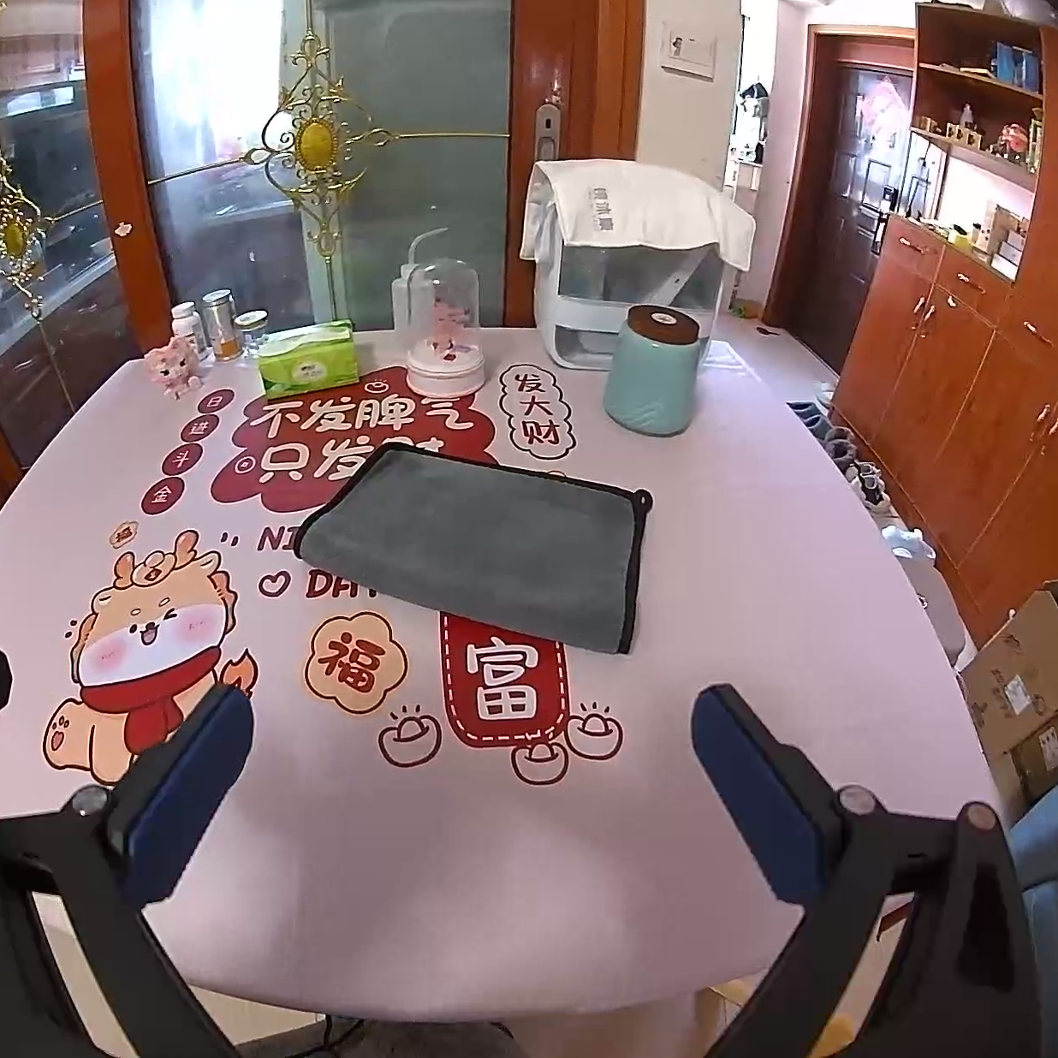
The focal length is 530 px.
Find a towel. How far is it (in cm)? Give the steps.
Location: (479, 549)
Opposite edges: (315, 511), (639, 575)
Size in the image = sqrt((639 - 315)**2 + (575 - 511)**2) = 330 px
Actual size ~ 30.3 cm
Distance from the camera = focal length * actual size / size in the image = 530 * 30.3 / 330 = 48.7 cm
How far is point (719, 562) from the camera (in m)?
0.474
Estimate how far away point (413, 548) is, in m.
0.463
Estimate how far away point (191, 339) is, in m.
0.749
